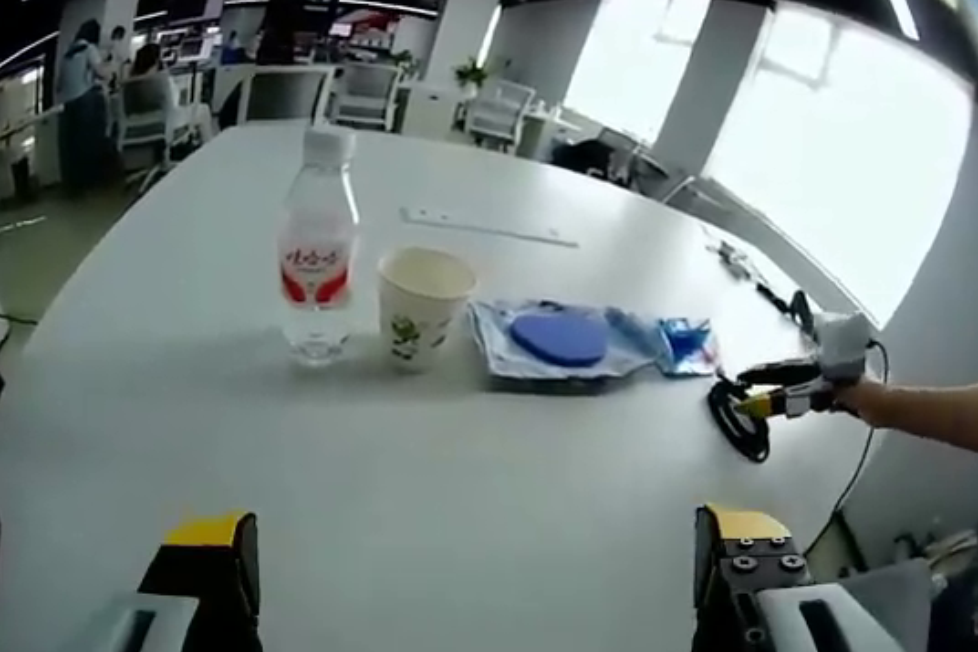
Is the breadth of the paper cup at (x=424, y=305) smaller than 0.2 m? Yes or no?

yes

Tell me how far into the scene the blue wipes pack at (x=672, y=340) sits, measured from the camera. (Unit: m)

0.424 m

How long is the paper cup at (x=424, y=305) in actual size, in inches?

3.6 in

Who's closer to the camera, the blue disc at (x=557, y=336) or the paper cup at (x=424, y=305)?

the paper cup

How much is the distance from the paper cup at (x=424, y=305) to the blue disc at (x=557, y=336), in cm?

16.9 cm

